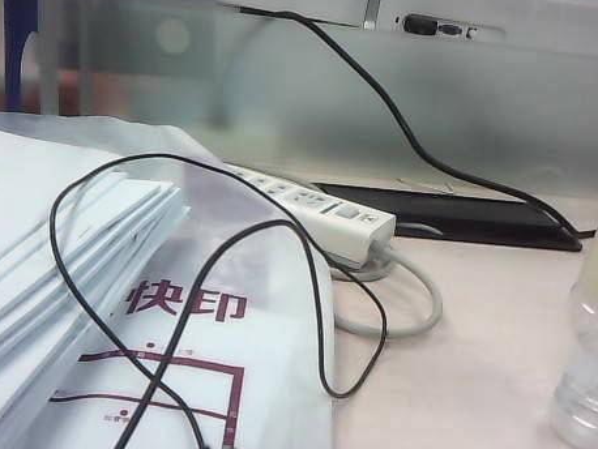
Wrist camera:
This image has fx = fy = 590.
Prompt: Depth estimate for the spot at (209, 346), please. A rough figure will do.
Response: About 330 millimeters.

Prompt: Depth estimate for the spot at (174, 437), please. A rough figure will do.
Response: About 273 millimeters.

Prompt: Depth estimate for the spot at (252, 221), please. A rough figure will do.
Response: About 436 millimeters.

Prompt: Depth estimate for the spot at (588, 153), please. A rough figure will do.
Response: About 703 millimeters.

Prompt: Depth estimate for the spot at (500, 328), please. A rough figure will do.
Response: About 445 millimeters.

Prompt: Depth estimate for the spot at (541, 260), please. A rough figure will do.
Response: About 559 millimeters.

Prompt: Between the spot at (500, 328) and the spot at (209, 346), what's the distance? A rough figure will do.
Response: About 230 millimeters.

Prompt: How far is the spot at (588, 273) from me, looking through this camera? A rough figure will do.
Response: About 314 millimeters.

